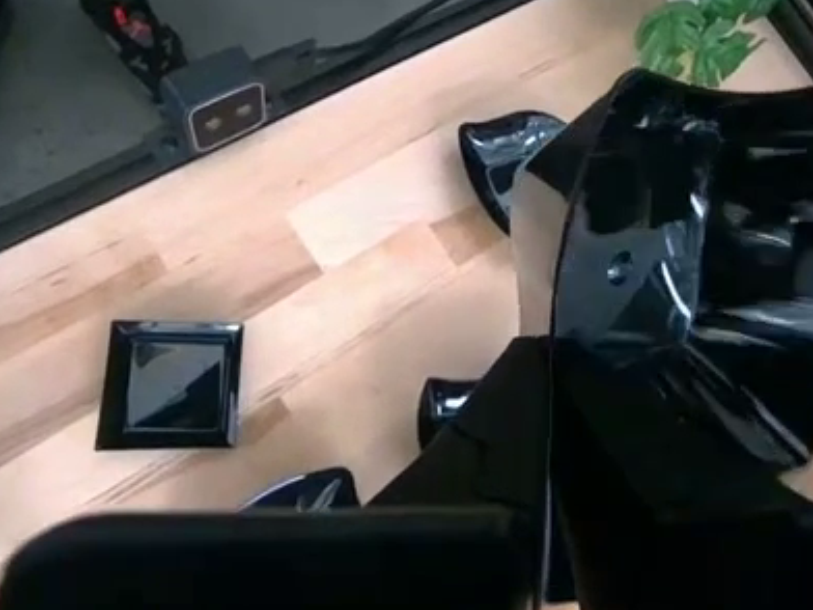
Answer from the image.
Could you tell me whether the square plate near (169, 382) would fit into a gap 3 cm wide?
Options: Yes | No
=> No
